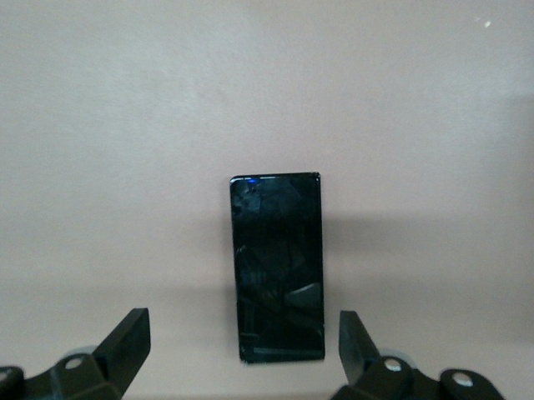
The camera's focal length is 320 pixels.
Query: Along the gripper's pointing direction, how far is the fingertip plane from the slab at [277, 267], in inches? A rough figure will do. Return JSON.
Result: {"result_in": 3}
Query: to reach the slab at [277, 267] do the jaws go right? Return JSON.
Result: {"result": true}
